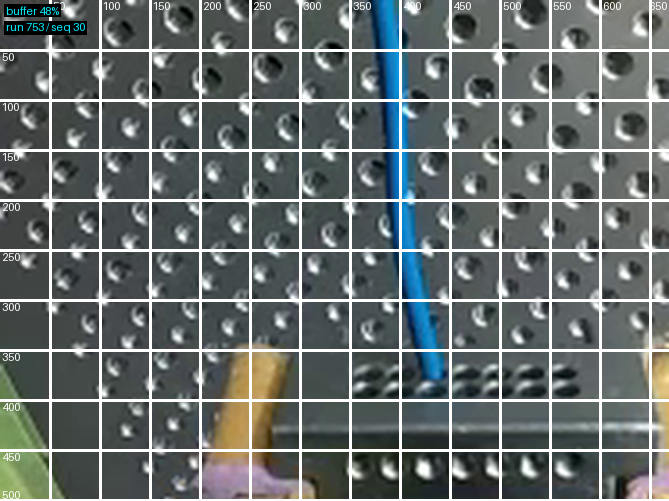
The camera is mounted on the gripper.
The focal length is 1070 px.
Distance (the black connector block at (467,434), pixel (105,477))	35.0 cm
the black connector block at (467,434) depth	11.7 cm
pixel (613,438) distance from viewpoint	11.4 cm
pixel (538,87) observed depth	30.3 cm
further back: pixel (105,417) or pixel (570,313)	pixel (105,417)
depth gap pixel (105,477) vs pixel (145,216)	7.8 cm
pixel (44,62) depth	33.8 cm
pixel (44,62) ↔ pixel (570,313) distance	18.1 cm
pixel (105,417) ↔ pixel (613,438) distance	33.2 cm
